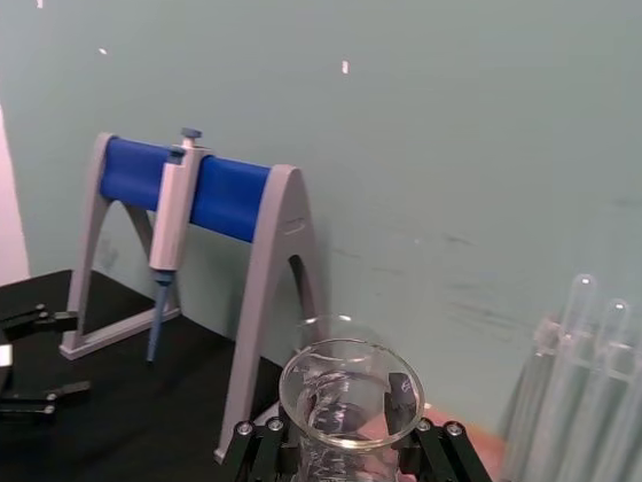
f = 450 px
**Depth reading at the point at (470, 94)?**
365 mm

**distance the point at (470, 94) and the point at (12, 468)**
511 mm

**How much distance separates the camera from the point at (33, 232)?**
970 mm

**How far is the point at (549, 355) from where the picture was taken?**
362 mm

**How far back from the lens is the point at (315, 69)?**
450 mm

**Estimate the distance between the camera and the point at (477, 432).**
404 mm

**what depth is the point at (12, 468) at**
398 mm

